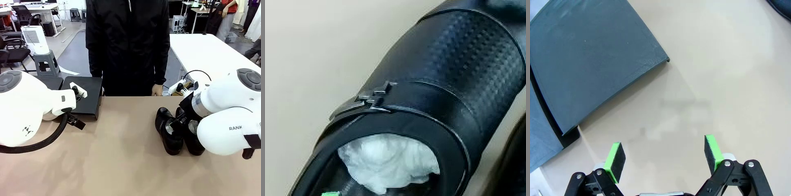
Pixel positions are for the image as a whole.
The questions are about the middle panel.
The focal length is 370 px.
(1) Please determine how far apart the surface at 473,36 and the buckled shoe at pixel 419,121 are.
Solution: About 7.4 cm.
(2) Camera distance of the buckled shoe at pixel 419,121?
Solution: About 17.0 cm.
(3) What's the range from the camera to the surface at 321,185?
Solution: About 16.1 cm.
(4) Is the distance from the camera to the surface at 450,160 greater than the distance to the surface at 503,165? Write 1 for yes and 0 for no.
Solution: 0
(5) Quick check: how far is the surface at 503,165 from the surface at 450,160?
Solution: About 8.6 cm.
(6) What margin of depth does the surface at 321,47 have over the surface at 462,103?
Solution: About 7.3 cm.
